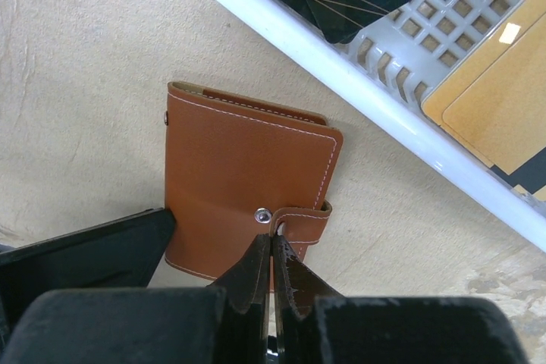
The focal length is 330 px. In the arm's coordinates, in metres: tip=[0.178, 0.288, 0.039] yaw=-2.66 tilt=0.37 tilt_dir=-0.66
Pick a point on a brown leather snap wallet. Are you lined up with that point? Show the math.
Brown leather snap wallet: pixel (253, 148)
Where the gripper would land: (282, 207)
Error right in the picture ≈ -0.011 m
Error up in the picture ≈ 0.040 m
Picture right, in the arm's axes = (cos(yaw), sin(yaw)) = (cos(-2.66), sin(-2.66)) = (-0.886, -0.463)
Picture up, in the arm's axes = (-sin(yaw), cos(yaw)) = (0.463, -0.886)
Move = error right · picture right + error up · picture up = -0.011 · (-0.886, -0.463) + 0.040 · (0.463, -0.886) = (0.028, -0.030) m
Goal = tip + move = (0.178, 0.288) + (0.028, -0.030) = (0.206, 0.258) m
Length of the move = √(0.028² + (-0.030)²) = 0.041 m
Lined up (within 0.02 m)? 0.041 ≥ 0.02, so no
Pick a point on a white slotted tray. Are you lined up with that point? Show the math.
White slotted tray: pixel (307, 43)
Where the gripper would land: (282, 207)
Error right in the picture ≈ 0.013 m
Error up in the picture ≈ 0.085 m
Picture right, in the arm's axes = (cos(yaw), sin(yaw)) = (cos(-2.66), sin(-2.66)) = (-0.886, -0.463)
Picture up, in the arm's axes = (-sin(yaw), cos(yaw)) = (0.463, -0.886)
Move = error right · picture right + error up · picture up = 0.013 · (-0.886, -0.463) + 0.085 · (0.463, -0.886) = (0.028, -0.081) m
Goal = tip + move = (0.178, 0.288) + (0.028, -0.081) = (0.206, 0.207) m
Length of the move = √(0.028² + (-0.081)²) = 0.086 m
Lined up (within 0.02 m)? 0.086 ≥ 0.02, so no
